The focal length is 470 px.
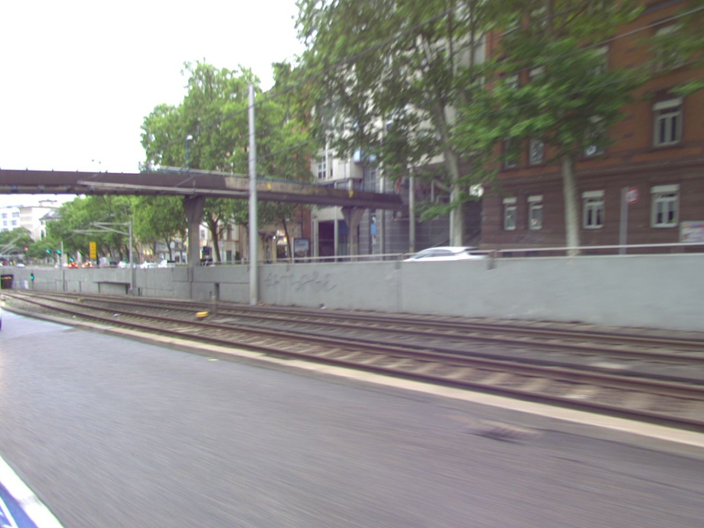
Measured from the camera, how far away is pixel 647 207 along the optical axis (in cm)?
2231

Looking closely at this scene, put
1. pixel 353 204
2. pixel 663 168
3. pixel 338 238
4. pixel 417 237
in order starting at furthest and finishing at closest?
pixel 338 238 → pixel 417 237 → pixel 353 204 → pixel 663 168

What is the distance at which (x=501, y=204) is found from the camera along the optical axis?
29249mm

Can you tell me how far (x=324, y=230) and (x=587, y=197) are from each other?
3207 centimetres

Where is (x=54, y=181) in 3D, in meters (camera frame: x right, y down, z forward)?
(-13.92, -3.75, 22.38)

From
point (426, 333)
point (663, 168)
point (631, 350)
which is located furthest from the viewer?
point (663, 168)

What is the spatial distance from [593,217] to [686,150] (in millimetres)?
5186

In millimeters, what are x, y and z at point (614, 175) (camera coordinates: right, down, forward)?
(13434, -4401, 23448)

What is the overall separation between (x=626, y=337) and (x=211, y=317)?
14004mm

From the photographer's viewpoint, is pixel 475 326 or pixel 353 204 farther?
pixel 353 204

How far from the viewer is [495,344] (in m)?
9.30

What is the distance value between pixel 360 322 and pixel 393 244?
83.8 ft

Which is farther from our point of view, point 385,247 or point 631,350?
point 385,247

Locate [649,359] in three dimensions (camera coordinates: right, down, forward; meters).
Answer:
(4.78, 1.49, 7.35)

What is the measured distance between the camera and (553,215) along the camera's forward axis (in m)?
26.3

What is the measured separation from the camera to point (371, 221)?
43.6m

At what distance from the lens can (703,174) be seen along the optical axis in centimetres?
2032

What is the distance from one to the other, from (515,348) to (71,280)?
66.1m

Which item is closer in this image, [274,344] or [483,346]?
[483,346]

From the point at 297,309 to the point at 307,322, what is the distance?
330 cm

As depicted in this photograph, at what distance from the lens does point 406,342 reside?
32.8 ft

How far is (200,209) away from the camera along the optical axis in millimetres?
27470

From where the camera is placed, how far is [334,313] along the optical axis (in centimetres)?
1663
